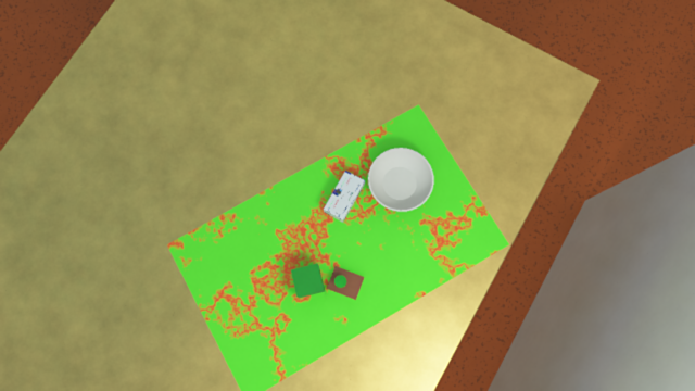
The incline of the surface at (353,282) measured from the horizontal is 0°.
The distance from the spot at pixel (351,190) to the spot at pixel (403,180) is 115 mm.
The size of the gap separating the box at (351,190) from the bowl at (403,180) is 9 mm.
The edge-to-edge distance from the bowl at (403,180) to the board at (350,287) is 143 mm.
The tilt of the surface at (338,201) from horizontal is 0°.
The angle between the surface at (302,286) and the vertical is 90°.
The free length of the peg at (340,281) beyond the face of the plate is 16 mm.
